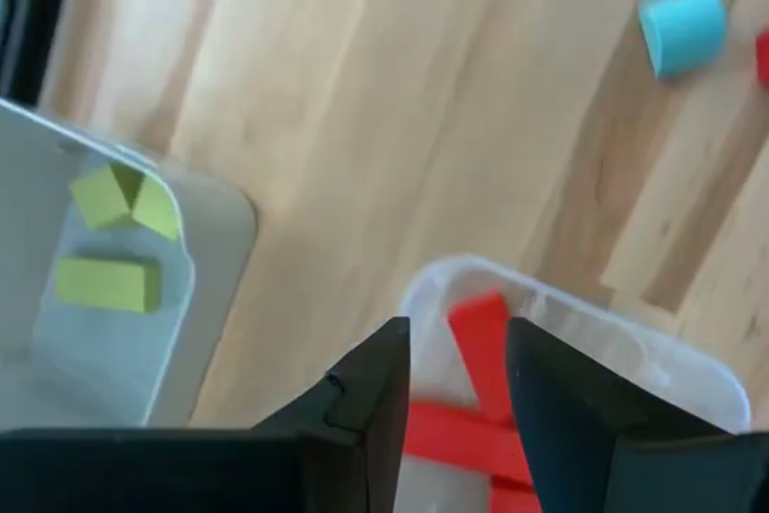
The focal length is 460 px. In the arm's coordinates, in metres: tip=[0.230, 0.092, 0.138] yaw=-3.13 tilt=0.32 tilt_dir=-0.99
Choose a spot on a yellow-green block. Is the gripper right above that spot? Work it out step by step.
Yellow-green block: pixel (98, 284)
Spot straight below the gripper: (489, 273)
Error right in the image ≈ -0.236 m
Error up in the image ≈ -0.008 m
Image right, in the arm's axes = (cos(yaw), sin(yaw)) = (cos(-3.13), sin(-3.13)) = (-1.000, -0.012)
Image up, in the arm's axes = (-sin(yaw), cos(yaw)) = (0.012, -1.000)
Move = error right × image right + error up × image up = -0.236 × (-1.000, -0.012) + (-0.008) × (0.012, -1.000) = (0.236, 0.011) m
New position = tip + move = (0.230, 0.092) + (0.236, 0.011) = (0.466, 0.103) m
Length of the move = √(0.236² + 0.011²) = 0.236 m
Lined up (within 0.02 m)? 0.236 ≥ 0.02, so no
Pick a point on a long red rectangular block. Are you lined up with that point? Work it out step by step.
Long red rectangular block: pixel (453, 436)
Spot straight below the gripper: (489, 273)
Error right in the image ≈ -0.018 m
Error up in the image ≈ -0.090 m
Image right, in the arm's axes = (cos(yaw), sin(yaw)) = (cos(-3.13), sin(-3.13)) = (-1.000, -0.012)
Image up, in the arm's axes = (-sin(yaw), cos(yaw)) = (0.012, -1.000)
Move = error right × image right + error up × image up = -0.018 × (-1.000, -0.012) + (-0.090) × (0.012, -1.000) = (0.017, 0.090) m
New position = tip + move = (0.230, 0.092) + (0.017, 0.090) = (0.247, 0.182) m
Length of the move = √(0.017² + 0.090²) = 0.092 m
Lined up (within 0.02 m)? 0.092 ≥ 0.02, so no
